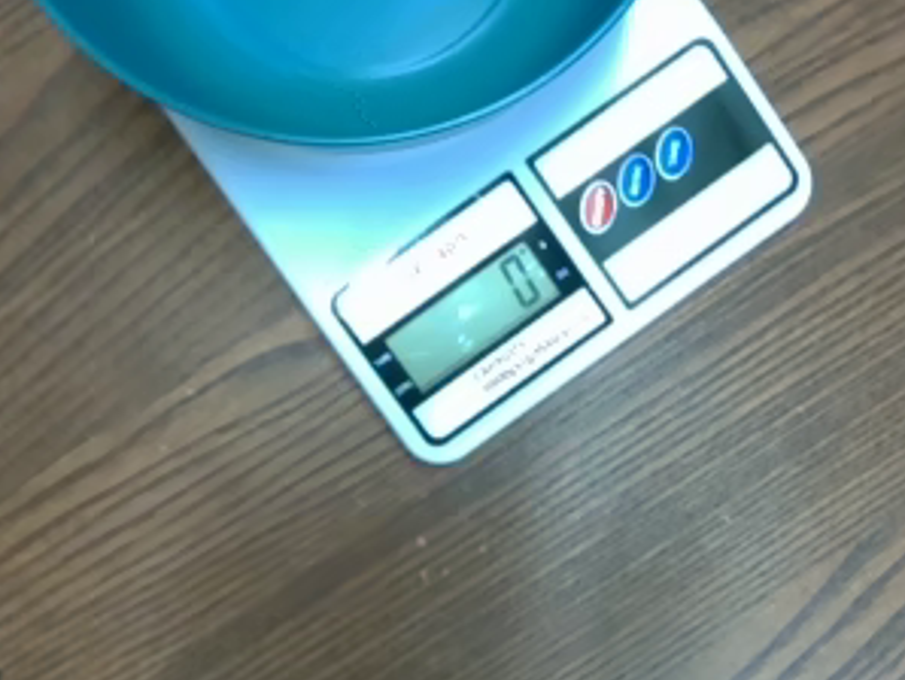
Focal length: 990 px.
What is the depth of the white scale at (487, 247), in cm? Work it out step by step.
True size ≈ 15.1 cm
Opposite edges: (302, 298), (707, 13)
Size in the image = √((707 - 302)² + (298 - 13)²) = 495 px
Depth = focal length · true size / size in the image = 990 · 15.1 / 495 = 30.2 cm
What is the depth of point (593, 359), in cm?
30.5
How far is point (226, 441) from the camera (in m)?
0.315
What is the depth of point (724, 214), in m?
0.305
